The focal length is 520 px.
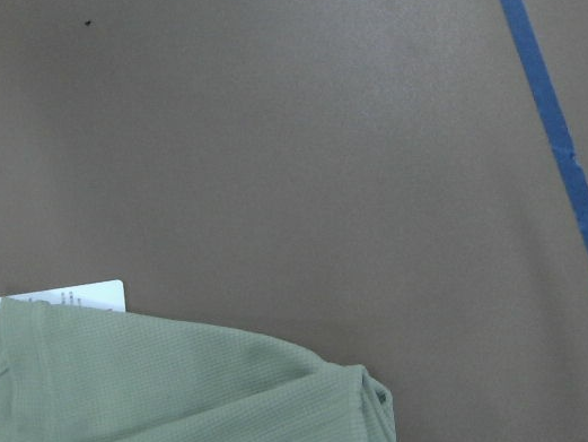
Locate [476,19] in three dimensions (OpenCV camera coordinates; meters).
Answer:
(0.091, -0.100, 0.257)

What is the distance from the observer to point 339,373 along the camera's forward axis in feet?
0.815

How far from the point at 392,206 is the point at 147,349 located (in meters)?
0.140

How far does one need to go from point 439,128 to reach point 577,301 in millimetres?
102

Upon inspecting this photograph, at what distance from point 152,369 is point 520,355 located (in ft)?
0.574

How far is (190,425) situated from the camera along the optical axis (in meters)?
0.253

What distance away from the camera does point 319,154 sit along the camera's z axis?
26.2cm

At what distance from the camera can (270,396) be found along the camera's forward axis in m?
0.252

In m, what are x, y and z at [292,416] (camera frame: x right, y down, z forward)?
(-0.001, 0.093, 0.250)

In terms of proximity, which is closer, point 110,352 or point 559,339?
point 559,339

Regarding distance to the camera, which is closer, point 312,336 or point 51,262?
point 312,336

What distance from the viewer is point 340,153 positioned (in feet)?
0.854

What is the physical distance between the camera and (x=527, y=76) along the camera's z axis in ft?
0.823

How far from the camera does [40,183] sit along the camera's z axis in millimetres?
282

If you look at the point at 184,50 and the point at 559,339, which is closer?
the point at 559,339

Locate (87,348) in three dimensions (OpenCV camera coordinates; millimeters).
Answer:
(-104, 64, 265)

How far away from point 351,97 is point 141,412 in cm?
18.8

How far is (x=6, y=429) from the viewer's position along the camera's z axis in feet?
0.882

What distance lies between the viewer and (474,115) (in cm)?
25.3

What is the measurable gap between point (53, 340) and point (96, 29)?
0.550ft

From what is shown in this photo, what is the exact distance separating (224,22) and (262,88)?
0.142 ft
